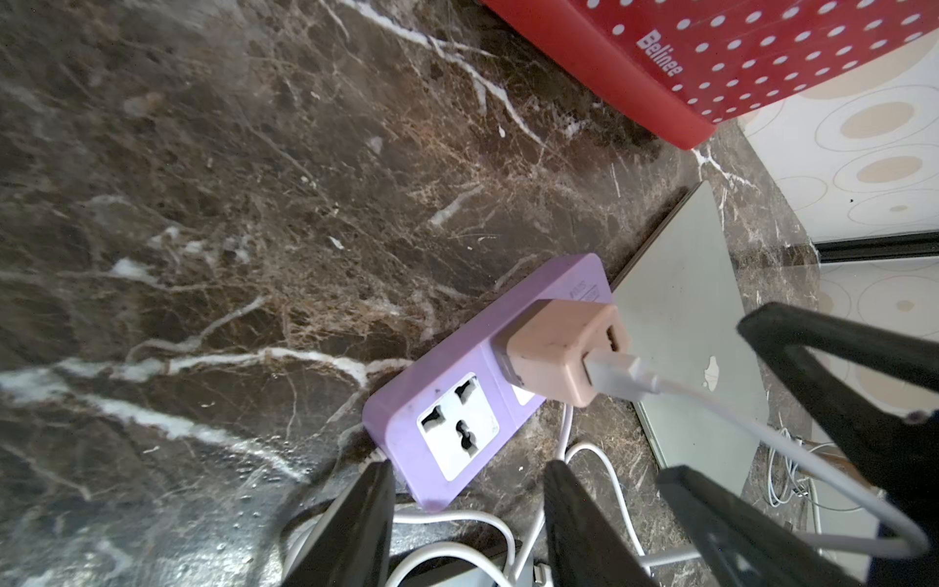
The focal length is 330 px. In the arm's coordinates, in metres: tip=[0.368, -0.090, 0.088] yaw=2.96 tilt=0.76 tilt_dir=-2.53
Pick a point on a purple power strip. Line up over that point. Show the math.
Purple power strip: at (569, 278)
Spot straight below the gripper: (400, 430)
Gap right in the image ≈ 0.099 m
Gap up in the image ≈ 0.063 m
Image right, in the arm's axes = (cos(yaw), sin(yaw)) = (cos(2.96), sin(2.96)) = (-0.984, 0.181)
Image up, in the arm's axes = (-sin(yaw), cos(yaw)) = (-0.181, -0.984)
Move = gap right × image right + gap up × image up = 0.099 × (-0.984, 0.181) + 0.063 × (-0.181, -0.984) = (-0.109, -0.044) m
Goal = tip + move = (0.368, -0.090) + (-0.109, -0.044) = (0.259, -0.134) m
Length of the move = √((-0.109)² + (-0.044)²) = 0.118 m
Lined up before the move (within 0.02 m)? 0.118 ≥ 0.02, so no
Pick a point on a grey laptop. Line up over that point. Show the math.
Grey laptop: at (676, 296)
Spot straight below the gripper: (400, 430)
Gap right in the image ≈ 0.265 m
Gap up in the image ≈ 0.058 m
Image right, in the arm's axes = (cos(yaw), sin(yaw)) = (cos(2.96), sin(2.96)) = (-0.984, 0.181)
Image up, in the arm's axes = (-sin(yaw), cos(yaw)) = (-0.181, -0.984)
Move = gap right × image right + gap up × image up = 0.265 × (-0.984, 0.181) + 0.058 × (-0.181, -0.984) = (-0.271, -0.009) m
Goal = tip + move = (0.368, -0.090) + (-0.271, -0.009) = (0.097, -0.099) m
Length of the move = √((-0.271)² + (-0.009)²) = 0.271 m
Lined up before the move (within 0.02 m)? 0.271 ≥ 0.02, so no
